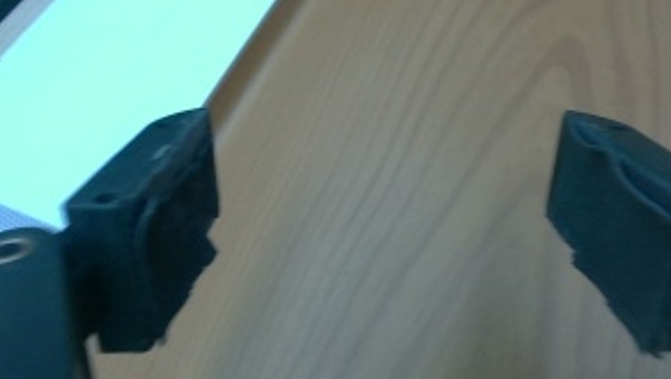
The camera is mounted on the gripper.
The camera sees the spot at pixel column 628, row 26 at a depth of 18 cm.
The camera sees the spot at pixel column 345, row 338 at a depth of 15 cm.
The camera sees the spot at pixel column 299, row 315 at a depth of 16 cm.
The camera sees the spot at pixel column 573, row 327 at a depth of 13 cm.
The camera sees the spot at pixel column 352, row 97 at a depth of 21 cm.
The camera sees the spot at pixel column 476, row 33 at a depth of 20 cm.
